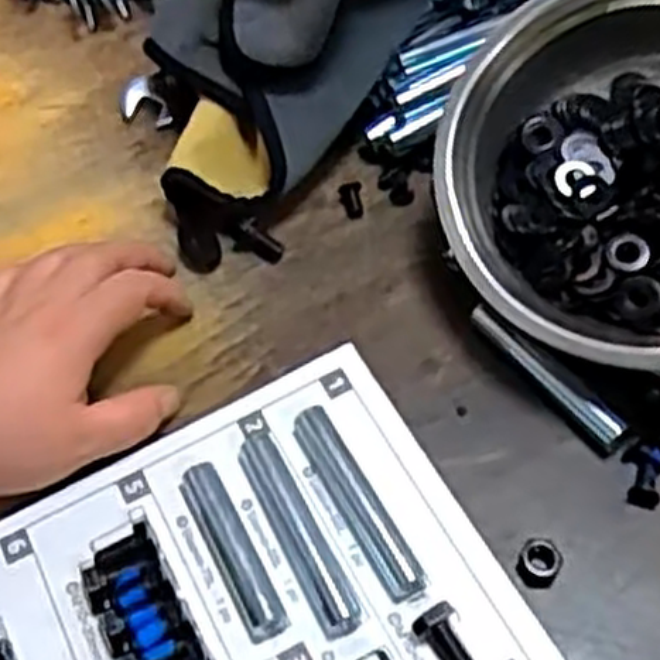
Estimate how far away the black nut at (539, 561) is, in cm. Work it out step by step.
Edge pixels: (539, 538), (539, 590)
Real size ≈ 2.1 cm
Size in the image = 590 − 538 = 52 px
Focal length ≈ 1050 px
Depth = focal length × real size / size in the image = 1050 × 2.1 / 52 = 42.4 cm
